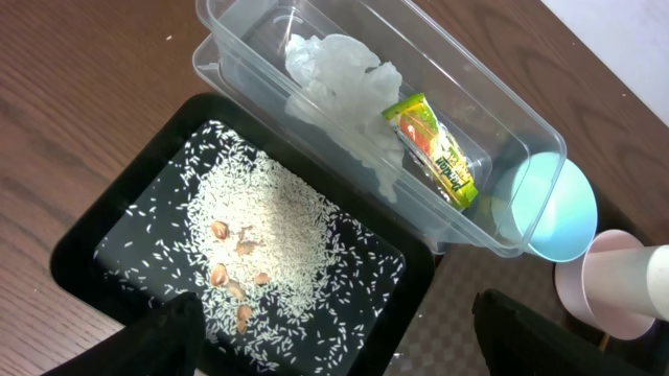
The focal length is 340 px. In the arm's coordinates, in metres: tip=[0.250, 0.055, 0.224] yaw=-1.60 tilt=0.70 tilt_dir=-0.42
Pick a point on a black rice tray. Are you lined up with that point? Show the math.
Black rice tray: at (66, 248)
Spot straight below the gripper: (257, 268)
Gap right in the image: about -0.147 m
Gap up in the image: about 0.017 m
Image right, in the arm's axes = (cos(yaw), sin(yaw)) = (cos(-1.60), sin(-1.60)) = (-0.029, -1.000)
Image up, in the arm's axes = (-sin(yaw), cos(yaw)) = (1.000, -0.029)
Move = gap right * image right + gap up * image up = -0.147 * (-0.029, -1.000) + 0.017 * (1.000, -0.029) = (0.021, 0.147) m
Target = tip + move = (0.250, 0.055) + (0.021, 0.147) = (0.271, 0.202) m
Distance to move = sqrt(0.021^2 + 0.147^2) = 0.148 m
Lined up (within 0.02 m)? 0.148 >= 0.02, so no
